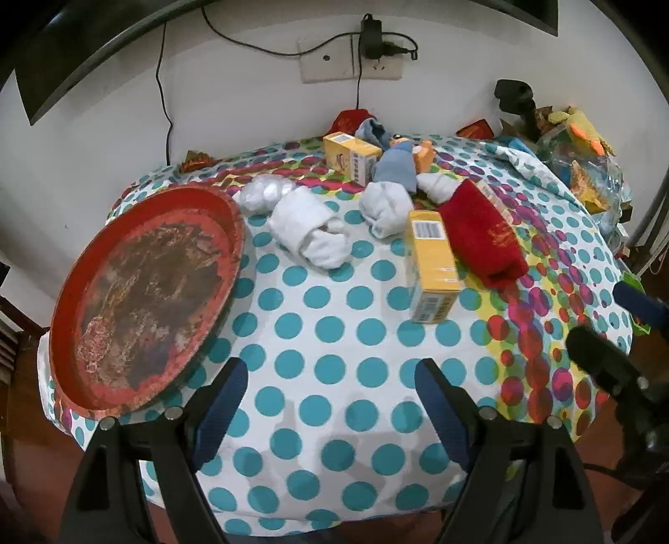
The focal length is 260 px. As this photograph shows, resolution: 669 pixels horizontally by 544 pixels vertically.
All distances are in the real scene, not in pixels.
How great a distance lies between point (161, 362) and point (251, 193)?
212 millimetres

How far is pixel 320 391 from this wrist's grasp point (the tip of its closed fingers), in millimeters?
69

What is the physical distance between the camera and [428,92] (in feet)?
1.124

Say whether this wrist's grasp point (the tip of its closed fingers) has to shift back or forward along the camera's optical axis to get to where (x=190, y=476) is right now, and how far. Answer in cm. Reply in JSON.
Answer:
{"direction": "back", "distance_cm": 8.6}

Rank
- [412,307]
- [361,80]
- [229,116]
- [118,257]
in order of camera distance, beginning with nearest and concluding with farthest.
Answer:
[412,307], [118,257], [361,80], [229,116]

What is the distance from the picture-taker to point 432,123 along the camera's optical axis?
39.6cm

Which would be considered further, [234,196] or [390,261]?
[234,196]

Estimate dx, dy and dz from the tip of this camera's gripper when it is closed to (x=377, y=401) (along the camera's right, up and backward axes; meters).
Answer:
(0.035, -0.049, -0.045)

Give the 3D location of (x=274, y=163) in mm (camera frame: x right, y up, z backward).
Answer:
(-91, 205, -379)

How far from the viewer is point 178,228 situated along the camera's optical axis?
309mm

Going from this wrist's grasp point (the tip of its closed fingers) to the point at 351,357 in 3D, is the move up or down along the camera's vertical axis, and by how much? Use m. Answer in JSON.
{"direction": "down", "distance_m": 0.020}

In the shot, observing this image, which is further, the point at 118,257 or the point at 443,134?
the point at 443,134

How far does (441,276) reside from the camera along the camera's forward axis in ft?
0.564

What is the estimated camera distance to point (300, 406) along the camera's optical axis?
178 millimetres

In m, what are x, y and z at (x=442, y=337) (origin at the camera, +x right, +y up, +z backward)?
(0.094, -0.041, -0.198)

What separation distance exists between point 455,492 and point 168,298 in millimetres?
325

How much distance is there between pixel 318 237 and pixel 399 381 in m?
0.137

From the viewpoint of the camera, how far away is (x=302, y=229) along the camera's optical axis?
222mm

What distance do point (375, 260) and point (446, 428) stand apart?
19.0cm

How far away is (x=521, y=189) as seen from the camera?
1.012ft

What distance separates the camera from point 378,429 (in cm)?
16.4

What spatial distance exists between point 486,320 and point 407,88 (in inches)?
16.09

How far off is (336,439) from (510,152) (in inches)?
19.05

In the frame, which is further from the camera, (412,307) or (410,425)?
(412,307)

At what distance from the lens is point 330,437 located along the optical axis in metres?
0.163

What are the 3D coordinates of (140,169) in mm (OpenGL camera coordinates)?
(-401, 252, -390)

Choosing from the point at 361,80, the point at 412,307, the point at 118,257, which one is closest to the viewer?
the point at 412,307
